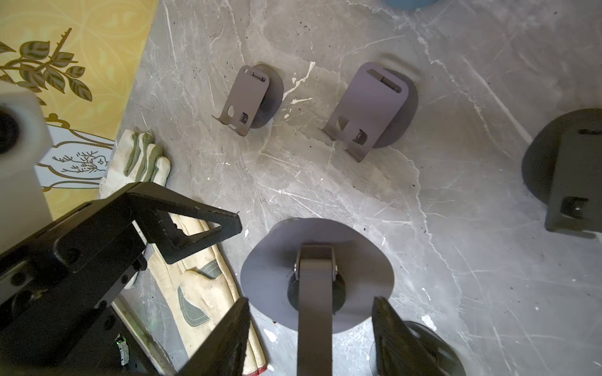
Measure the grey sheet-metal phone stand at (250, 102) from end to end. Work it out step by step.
True size ~ 9.7 cm
Edge pixels: (235, 130), (271, 67)
Apparent size = sqrt((271 - 235)**2 + (130 - 67)**2) = 73 px
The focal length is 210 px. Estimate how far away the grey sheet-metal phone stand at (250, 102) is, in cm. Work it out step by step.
Distance = focal length * true size / apparent size = 210 * 9.7 / 73 = 27.9 cm
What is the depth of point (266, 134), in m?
0.29
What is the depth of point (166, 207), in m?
0.13
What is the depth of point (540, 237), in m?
0.18
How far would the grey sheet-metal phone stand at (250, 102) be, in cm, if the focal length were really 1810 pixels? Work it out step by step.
Distance = focal length * true size / apparent size = 1810 * 9.7 / 73 = 240.5 cm
